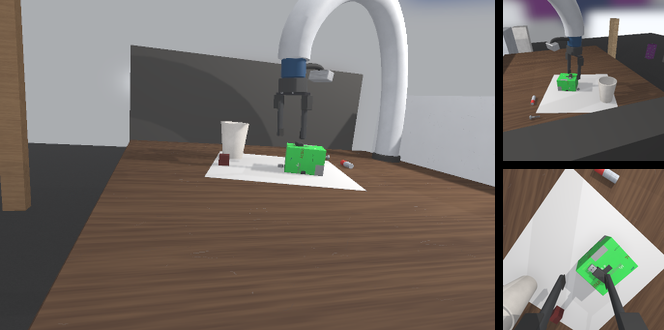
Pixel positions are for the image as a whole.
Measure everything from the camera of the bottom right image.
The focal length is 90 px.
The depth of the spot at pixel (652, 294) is 24 cm.
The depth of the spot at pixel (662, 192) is 19 cm.
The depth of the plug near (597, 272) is 16 cm.
